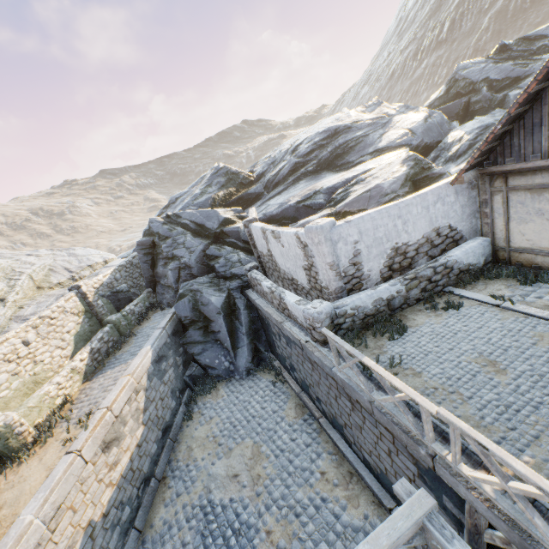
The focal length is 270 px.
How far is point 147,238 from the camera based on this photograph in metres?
16.7

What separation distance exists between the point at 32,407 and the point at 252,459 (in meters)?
7.31

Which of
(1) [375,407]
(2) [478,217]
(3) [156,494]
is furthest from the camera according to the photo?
(3) [156,494]

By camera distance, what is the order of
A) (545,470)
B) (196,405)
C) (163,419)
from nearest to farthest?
(545,470)
(163,419)
(196,405)

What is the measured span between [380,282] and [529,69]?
21.4 meters

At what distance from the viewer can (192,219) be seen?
631 inches

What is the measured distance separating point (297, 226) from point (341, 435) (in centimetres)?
925

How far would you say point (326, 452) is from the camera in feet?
27.9

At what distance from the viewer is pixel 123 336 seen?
13.4 meters

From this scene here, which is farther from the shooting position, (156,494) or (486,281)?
(156,494)

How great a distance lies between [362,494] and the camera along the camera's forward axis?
23.6ft

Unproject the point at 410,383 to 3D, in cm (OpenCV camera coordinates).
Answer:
(289, 231, 584)

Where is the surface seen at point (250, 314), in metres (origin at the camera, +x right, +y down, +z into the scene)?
(-1.18, 2.00, 13.73)

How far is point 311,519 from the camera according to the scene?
7.07 meters

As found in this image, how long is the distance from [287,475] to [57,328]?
10641 millimetres

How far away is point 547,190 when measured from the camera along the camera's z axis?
6.55 metres

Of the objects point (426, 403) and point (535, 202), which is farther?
point (535, 202)

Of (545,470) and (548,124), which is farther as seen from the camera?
(548,124)

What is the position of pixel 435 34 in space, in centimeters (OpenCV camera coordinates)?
(4464, -6655, 7619)

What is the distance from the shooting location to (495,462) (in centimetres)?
341

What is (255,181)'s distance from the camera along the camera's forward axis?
23953 mm

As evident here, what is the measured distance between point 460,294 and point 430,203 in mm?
2735

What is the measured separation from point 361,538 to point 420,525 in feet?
11.2
